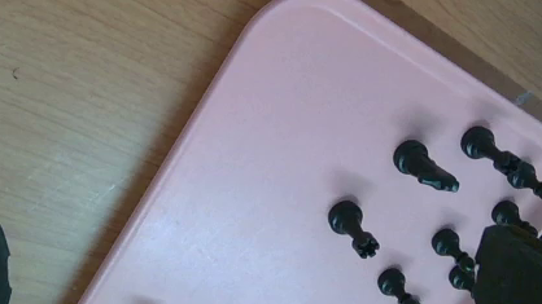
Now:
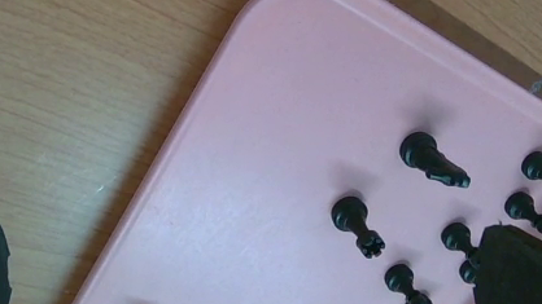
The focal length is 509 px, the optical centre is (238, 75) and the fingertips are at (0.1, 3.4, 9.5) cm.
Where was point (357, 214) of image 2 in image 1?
[353, 217]
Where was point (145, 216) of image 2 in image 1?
[153, 215]
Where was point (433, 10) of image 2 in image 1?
[426, 26]
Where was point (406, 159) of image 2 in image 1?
[400, 166]
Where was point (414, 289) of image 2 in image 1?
[406, 292]
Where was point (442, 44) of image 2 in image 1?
[434, 58]
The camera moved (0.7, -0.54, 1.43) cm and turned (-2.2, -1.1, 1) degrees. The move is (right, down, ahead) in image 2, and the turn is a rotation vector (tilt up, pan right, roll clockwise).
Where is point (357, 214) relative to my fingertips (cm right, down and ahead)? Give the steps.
In image 1: (353, 217)
Lens distortion: small
Corrected for the turn = (353, 217) rotated by (2.2, 1.1, -1) degrees = (364, 195)
Disparity in y = 195 - 214 = -19 px
Pixels from centre = 195 - 75 = 120 px
Depth = (focal length * move down - pixels from centre * move ahead) / disparity = (509 * (-0.54) - 120 * 1.43) / (-19) = (-274.86 - 171.6) / (-19) = -446.46 / (-19) = 23.5 cm
Right of the camera = (x - centre x) * depth / focal length = (357 - 238) * 23.5 / 509 = 5.5 cm
Down from the camera = (y - centre y) * depth / focal length = (214 - 75) * 23.5 / 509 = 6.4 cm
Offset = (right, down, depth) - fingertips = (5.5, 6.4, 23.5) - (0.1, 3.4, 9.5) = (5.4, 3.0, 14.0) cm
Would closing now pinch that exact spot? no
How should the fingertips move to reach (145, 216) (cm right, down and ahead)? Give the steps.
In image 1: (153, 215)
Lens distortion: small
Corrected for the turn = (153, 215) rotated by (2.2, 1.1, -1) degrees = (166, 195)
Disparity in x = 166 - 145 = 21 px
Pixels from centre = 166 - 238 = -72 px
Depth = (focal length * move right - pixels from centre * move ahead) / disparity = (509 * 0.7 - (-72) * 1.43) / 21 = (356.3 - (-102.96)) / 21 = 459.26 / 21 = 21.9 cm
Right of the camera = (x - centre x) * depth / focal length = (145 - 238) * 21.9 / 509 = -4.0 cm
Down from the camera = (y - centre y) * depth / focal length = (216 - 75) * 21.9 / 509 = 6.1 cm
Offset = (right, down, depth) - fingertips = (-4.0, 6.1, 21.9) - (0.1, 3.4, 9.5) = (-4.1, 2.7, 12.4) cm
Would closing now pinch that exact spot? no
